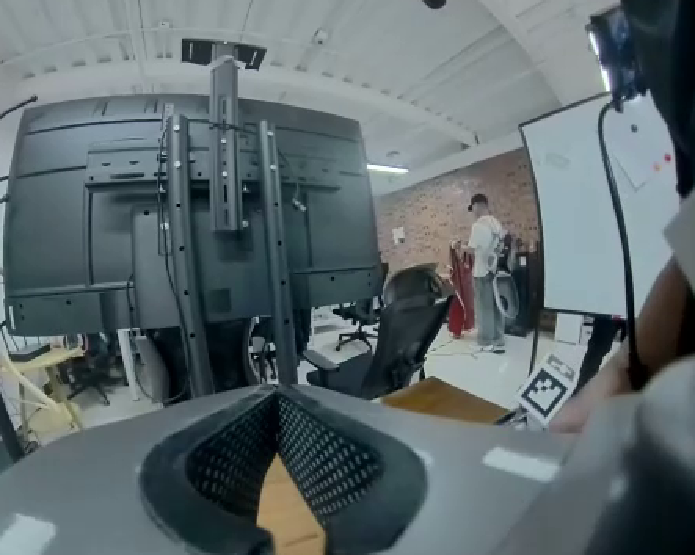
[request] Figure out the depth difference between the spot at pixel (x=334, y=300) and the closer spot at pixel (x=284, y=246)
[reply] 20.1 cm more distance.
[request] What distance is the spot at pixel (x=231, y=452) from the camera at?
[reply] Approximately 7.0 cm.
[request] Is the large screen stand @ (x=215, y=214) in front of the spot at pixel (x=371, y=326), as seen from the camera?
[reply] Yes
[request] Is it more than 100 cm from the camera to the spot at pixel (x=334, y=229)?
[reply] No
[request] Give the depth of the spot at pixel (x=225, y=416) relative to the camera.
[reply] 7.2 cm or so.
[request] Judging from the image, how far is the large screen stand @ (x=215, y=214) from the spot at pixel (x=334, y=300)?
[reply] approx 41.9 cm
